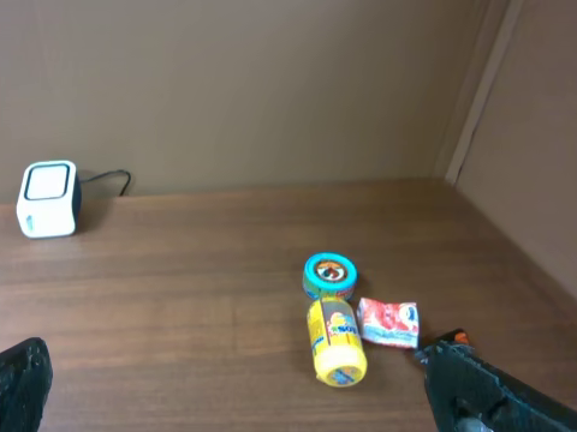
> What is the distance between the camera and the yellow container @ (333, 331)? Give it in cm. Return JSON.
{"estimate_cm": 43.7}
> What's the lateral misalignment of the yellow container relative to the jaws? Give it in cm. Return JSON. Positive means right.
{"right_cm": 10.5}
